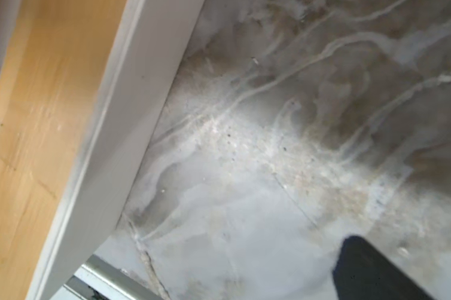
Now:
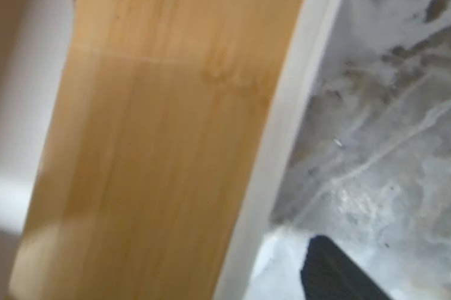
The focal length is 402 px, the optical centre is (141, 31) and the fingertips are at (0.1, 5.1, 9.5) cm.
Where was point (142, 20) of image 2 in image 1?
out of view
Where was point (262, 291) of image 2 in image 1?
[189, 169]
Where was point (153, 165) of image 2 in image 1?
[73, 23]
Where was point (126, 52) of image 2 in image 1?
out of view
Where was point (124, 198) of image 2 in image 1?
[62, 44]
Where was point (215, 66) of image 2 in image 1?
out of view
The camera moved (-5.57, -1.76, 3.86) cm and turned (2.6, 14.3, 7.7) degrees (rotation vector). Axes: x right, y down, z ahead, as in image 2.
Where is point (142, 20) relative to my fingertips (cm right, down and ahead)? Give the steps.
Match in image 1: out of view, so can't triangulate
Depth ~ 8.4 cm
Right of the camera = (x - centre x) * depth / focal length = (142 - 141) * 8.4 / 402 = 0.0 cm
Down from the camera = (y - centre y) * depth / focal length = (20 - 31) * 8.4 / 402 = -0.2 cm
From the fingertips = (right, down, depth) - fingertips = (0.0, -0.2, 8.4) - (0.1, 5.1, 9.5) = (-0.1, -5.3, -1.1) cm
Would the fingertips close on that exact spot? no
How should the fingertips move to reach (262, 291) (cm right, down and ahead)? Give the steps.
Match in image 1: (189, 169)
Lens distortion: small
Corrected for the turn = (189, 169) rotated by (-2.6, -14.3, -7.7) degrees = (108, 188)
Parallax in x = 108 - 262 = -154 px
Pixels from centre = 108 - 141 = -33 px
Depth = (focal length * move right - pixels from centre * move ahead) / parallax = (402 * (-5.57) - (-33) * 3.86) / (-154) = (-2239.14 - (-127.38)) / (-154) = -2111.76 / (-154) = 13.7 cm
Right of the camera ~ 4.1 cm
Down from the camera ~ 8.3 cm
From the fingertips = (right, down, depth) - fingertips = (4.1, 8.3, 13.7) - (0.1, 5.1, 9.5) = (4.0, 3.2, 4.2) cm
Would the fingertips close on that exact spot? no
